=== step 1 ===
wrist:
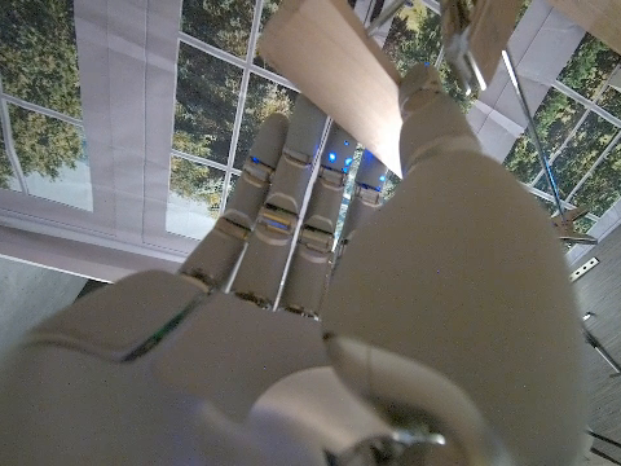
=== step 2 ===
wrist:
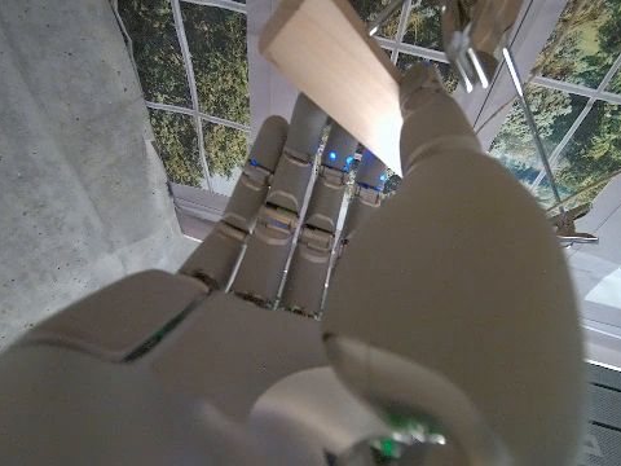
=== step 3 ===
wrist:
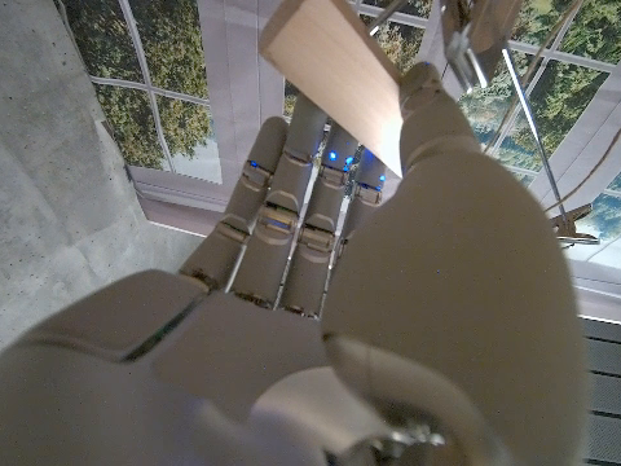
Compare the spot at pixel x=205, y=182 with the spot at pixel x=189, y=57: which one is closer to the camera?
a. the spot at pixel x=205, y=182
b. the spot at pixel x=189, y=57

b. the spot at pixel x=189, y=57

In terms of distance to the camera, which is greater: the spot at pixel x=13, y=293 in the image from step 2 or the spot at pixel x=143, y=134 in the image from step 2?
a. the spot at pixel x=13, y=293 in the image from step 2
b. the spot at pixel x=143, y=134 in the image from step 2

b. the spot at pixel x=143, y=134 in the image from step 2

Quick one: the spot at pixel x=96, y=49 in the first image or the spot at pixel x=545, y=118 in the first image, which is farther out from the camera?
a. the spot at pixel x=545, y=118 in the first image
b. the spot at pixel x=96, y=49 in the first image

a. the spot at pixel x=545, y=118 in the first image

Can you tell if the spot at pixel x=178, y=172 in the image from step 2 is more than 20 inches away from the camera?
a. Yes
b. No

a. Yes

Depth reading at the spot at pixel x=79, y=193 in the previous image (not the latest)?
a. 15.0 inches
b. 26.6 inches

b. 26.6 inches

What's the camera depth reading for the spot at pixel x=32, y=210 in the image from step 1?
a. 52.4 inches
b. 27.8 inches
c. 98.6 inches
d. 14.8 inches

b. 27.8 inches

